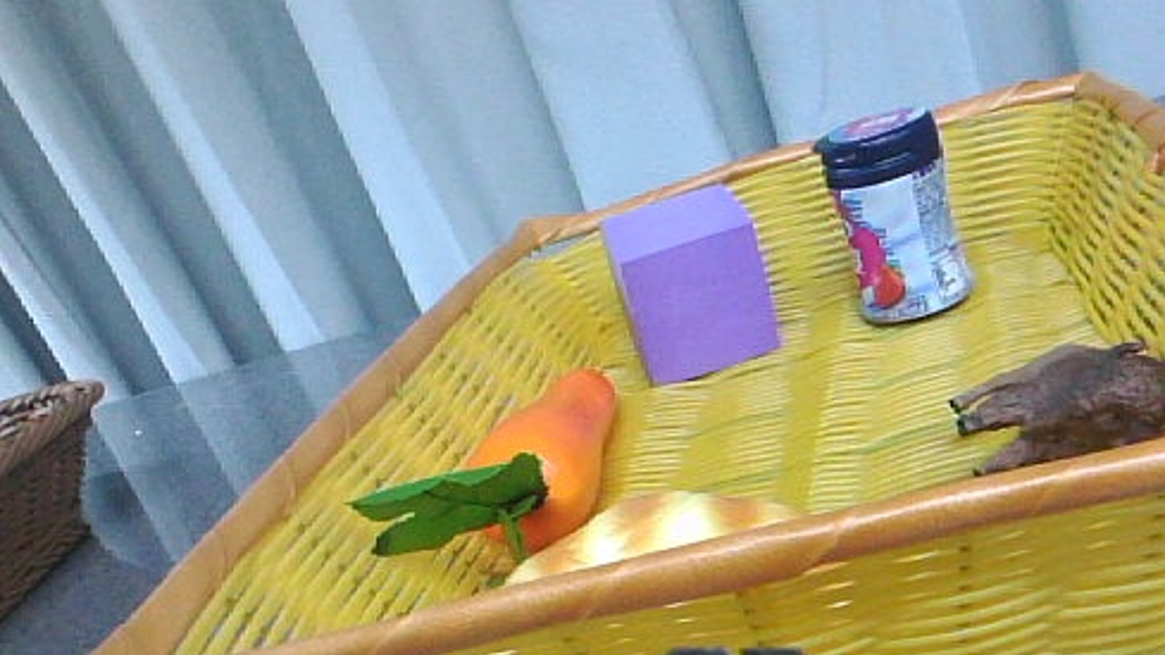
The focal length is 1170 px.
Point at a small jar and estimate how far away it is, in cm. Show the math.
Position in the image: (885, 160)
Edges: (870, 118), (928, 315)
Span in the image = sqrt((928 - 870)^2 + (315 - 118)^2) = 205 px
Physical span ≈ 8.0 cm
Depth = focal length * physical span / span in the image = 1170 * 8.0 / 205 = 45.7 cm
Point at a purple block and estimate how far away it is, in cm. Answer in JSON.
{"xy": [687, 263], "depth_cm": 47.0}
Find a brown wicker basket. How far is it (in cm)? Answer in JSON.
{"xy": [32, 458], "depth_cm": 51.6}
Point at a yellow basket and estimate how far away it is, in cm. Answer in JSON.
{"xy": [942, 594], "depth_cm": 22.7}
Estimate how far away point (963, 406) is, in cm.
36.1
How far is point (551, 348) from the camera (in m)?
0.506
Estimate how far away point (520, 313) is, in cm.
50.3
